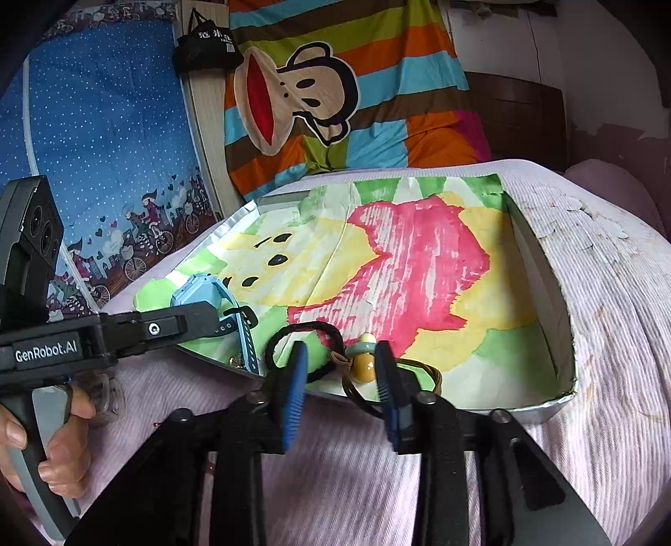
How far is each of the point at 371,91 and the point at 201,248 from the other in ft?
4.043

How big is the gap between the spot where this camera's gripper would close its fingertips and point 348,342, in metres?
0.044

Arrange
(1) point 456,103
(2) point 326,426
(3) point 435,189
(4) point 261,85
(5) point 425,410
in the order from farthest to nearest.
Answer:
(4) point 261,85 > (1) point 456,103 > (3) point 435,189 > (2) point 326,426 > (5) point 425,410

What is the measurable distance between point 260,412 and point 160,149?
113.7 centimetres

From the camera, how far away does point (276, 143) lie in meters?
1.088

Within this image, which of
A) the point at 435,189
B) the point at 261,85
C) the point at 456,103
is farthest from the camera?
the point at 261,85

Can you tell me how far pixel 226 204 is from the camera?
4.183ft

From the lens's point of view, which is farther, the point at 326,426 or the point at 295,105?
the point at 295,105

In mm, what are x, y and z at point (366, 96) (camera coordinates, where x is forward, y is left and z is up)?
(1047, -147, 942)

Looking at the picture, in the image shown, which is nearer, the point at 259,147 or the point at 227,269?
the point at 227,269

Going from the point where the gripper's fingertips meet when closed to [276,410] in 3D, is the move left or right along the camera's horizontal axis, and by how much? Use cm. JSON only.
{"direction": "left", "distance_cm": 2.1}

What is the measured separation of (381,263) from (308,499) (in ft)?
0.640

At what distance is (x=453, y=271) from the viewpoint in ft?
0.662

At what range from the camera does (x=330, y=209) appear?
314mm

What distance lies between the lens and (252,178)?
121.4 cm

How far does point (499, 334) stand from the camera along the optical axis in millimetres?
145

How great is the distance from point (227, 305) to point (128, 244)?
813 mm

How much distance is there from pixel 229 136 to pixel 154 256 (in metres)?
0.764

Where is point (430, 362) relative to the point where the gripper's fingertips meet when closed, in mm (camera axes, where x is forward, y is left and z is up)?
(16, -56, -12)

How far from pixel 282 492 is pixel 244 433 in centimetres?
7.7

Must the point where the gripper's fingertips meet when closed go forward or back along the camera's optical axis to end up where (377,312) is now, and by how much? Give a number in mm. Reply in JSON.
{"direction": "forward", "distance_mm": 58}

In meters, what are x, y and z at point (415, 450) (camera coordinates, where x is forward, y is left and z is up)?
(0.063, -0.024, -0.050)

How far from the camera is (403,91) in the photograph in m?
0.961

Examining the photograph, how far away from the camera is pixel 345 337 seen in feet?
0.579

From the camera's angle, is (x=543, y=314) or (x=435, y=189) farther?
(x=435, y=189)

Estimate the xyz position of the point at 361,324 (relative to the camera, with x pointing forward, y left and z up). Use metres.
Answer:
(0.182, -0.017, -0.029)

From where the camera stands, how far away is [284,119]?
3.490 ft
